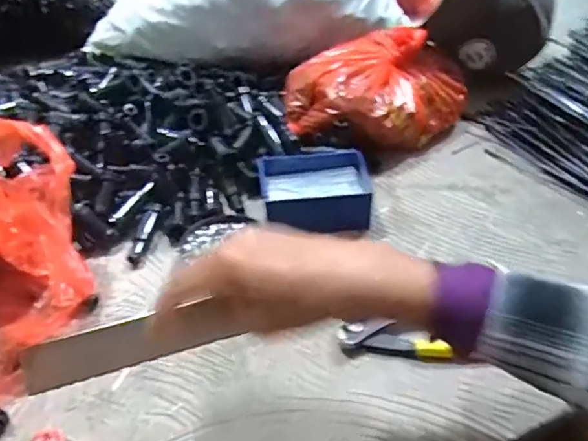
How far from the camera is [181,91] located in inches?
26.25

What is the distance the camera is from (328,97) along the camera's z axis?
0.590 m

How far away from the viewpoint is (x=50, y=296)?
41.5cm

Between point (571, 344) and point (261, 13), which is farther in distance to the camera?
point (261, 13)

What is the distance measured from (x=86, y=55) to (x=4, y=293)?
495mm

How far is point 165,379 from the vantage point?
407 millimetres

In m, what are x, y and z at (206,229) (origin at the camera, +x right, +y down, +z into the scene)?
(-0.088, 0.009, 0.534)

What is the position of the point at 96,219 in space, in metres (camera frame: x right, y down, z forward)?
(-0.191, -0.001, 0.518)

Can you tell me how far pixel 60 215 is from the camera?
1.446 feet

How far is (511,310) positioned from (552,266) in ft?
0.838

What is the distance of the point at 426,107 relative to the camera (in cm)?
64.3

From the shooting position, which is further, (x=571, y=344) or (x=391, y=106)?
(x=391, y=106)

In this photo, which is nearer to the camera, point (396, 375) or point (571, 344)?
point (571, 344)

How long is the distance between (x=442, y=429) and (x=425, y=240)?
0.205 m

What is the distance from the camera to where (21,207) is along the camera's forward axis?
17.91 inches

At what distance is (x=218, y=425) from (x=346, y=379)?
0.100m

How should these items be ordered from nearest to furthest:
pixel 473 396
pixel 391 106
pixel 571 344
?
pixel 571 344 < pixel 473 396 < pixel 391 106

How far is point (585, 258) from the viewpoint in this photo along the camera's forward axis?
1.625 ft

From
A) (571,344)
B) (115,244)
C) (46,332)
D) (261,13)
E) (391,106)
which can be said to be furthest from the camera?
(261,13)

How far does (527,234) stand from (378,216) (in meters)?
0.156

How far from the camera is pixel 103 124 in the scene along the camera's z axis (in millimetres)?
598

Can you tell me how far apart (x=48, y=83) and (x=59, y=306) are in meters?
0.487

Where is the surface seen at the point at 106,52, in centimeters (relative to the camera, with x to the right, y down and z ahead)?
(-28.7, -25.9, 81.7)
